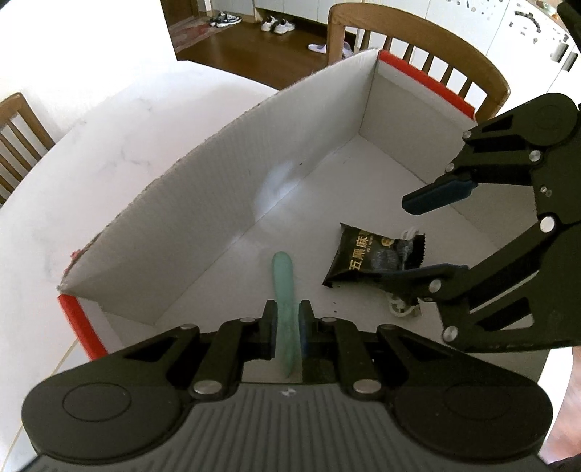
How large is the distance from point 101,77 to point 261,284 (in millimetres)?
1036

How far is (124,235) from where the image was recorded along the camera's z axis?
12.9 cm

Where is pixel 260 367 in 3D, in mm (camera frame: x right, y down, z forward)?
(-21, 90, 193)

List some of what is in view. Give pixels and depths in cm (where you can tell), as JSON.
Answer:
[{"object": "flat teal stick", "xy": [283, 279], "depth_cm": 21.4}, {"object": "white round table", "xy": [90, 152], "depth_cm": 28.0}, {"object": "white cardboard box", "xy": [203, 203], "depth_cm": 16.9}, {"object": "white cable", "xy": [401, 308]}]

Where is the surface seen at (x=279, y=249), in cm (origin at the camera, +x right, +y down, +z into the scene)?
(-0.8, 0.1, 23.2)

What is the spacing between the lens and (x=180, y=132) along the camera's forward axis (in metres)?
0.284

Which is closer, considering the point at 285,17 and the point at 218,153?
the point at 218,153

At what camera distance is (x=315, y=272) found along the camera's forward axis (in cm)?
22.5

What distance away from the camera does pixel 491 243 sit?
234 millimetres

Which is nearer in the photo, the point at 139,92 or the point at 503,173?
the point at 503,173

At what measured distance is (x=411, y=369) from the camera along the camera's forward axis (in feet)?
0.212

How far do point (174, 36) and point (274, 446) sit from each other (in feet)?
9.163

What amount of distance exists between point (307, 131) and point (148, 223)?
0.140 metres

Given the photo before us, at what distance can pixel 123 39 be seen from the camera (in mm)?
635

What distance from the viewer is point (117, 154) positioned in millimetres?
275

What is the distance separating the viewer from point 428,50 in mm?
421

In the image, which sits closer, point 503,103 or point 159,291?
point 159,291

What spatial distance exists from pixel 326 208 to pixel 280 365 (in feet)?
0.462
